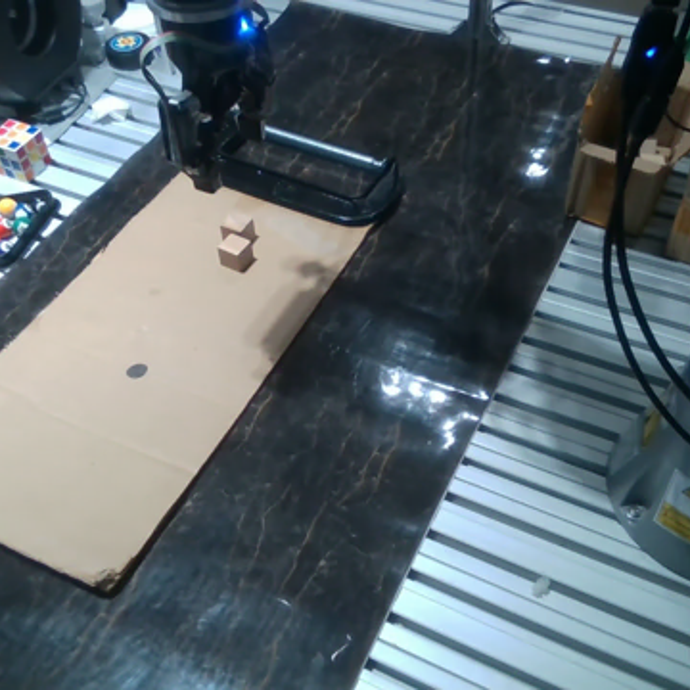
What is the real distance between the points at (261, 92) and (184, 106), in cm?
12.3
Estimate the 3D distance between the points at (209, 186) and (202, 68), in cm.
11.4
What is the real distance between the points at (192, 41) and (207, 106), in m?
0.063
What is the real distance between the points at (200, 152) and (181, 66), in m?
0.075
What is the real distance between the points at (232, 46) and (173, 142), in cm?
9.8
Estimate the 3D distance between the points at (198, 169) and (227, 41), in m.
0.119
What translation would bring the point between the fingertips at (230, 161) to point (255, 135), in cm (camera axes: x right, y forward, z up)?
2.2, 2.1, 3.1
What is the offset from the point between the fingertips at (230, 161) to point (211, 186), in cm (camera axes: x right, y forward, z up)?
-1.3, -3.6, -3.0
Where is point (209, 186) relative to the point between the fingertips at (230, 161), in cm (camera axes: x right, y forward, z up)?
-1.4, -3.7, -3.0
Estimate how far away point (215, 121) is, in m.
0.765
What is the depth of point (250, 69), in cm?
83.4
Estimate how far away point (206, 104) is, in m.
0.754
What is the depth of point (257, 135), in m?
0.860
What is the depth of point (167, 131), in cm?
74.4
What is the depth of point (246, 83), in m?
0.789
